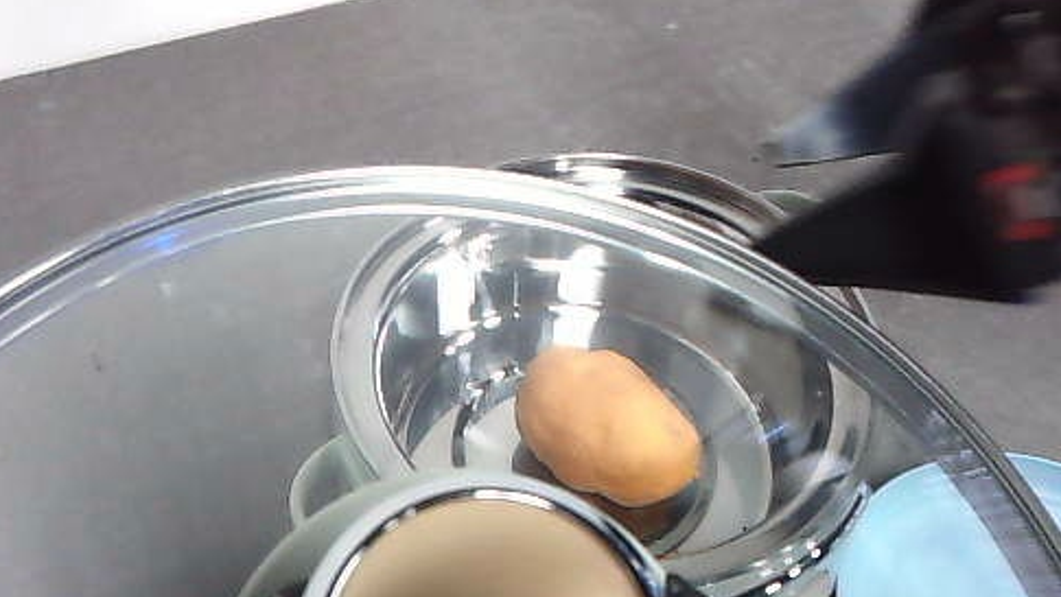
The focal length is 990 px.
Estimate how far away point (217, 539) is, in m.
0.524
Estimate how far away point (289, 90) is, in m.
0.749
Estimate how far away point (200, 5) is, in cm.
77.6
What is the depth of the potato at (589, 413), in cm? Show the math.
Actual size ≈ 9.0 cm
Endpoints: (534, 359), (671, 495)
Size in pixels = √((671 - 534)² + (495 - 359)²) = 193 px
Depth = focal length × actual size / size in pixels = 990 × 9.0 / 193 = 46.2 cm
